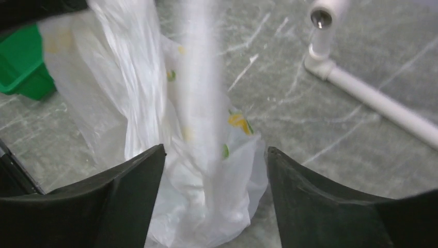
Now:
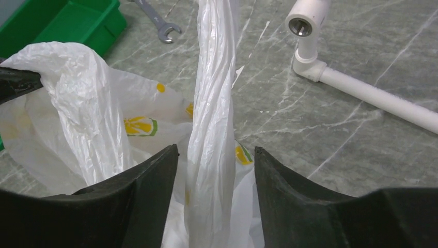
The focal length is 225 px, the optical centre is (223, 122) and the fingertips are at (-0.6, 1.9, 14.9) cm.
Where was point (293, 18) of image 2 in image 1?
[315, 10]
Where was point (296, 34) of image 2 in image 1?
[315, 26]
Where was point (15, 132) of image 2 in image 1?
[55, 48]
